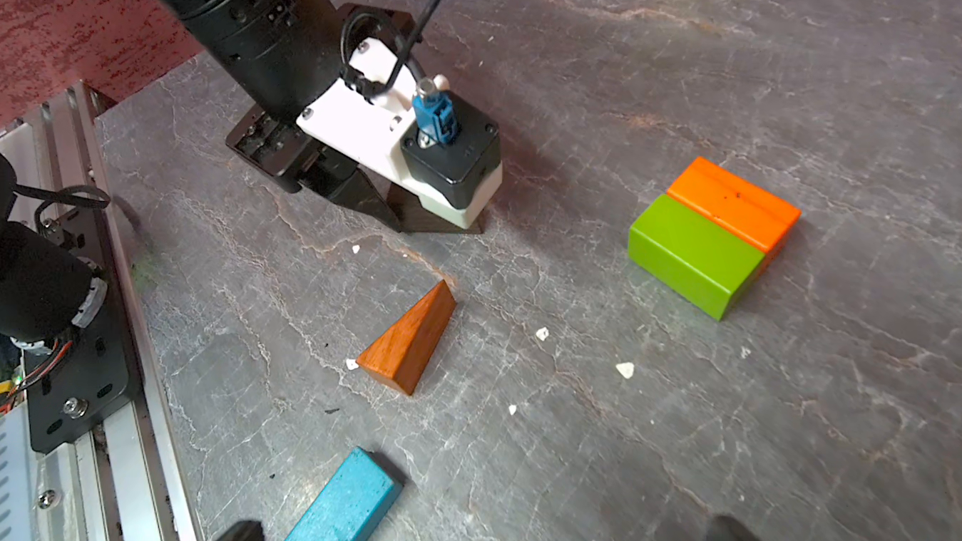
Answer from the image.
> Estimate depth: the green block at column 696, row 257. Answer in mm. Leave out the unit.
244
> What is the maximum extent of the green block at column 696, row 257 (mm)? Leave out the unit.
61
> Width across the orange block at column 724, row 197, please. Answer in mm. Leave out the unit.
28
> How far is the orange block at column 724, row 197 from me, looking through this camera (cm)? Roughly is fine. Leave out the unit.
26
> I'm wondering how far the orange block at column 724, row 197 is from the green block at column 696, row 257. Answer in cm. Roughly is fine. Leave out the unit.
4
